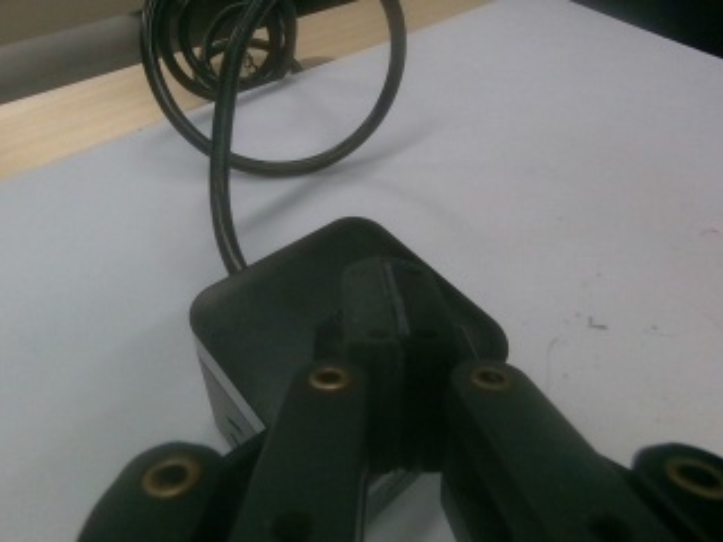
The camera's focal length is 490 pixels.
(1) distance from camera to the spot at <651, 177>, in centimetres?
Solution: 27.6
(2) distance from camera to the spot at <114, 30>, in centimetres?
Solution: 151.0
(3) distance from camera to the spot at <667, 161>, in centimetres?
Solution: 28.8
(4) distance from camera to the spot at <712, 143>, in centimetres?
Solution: 30.8
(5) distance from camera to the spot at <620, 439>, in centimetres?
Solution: 16.9
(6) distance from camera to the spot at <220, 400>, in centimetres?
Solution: 11.3
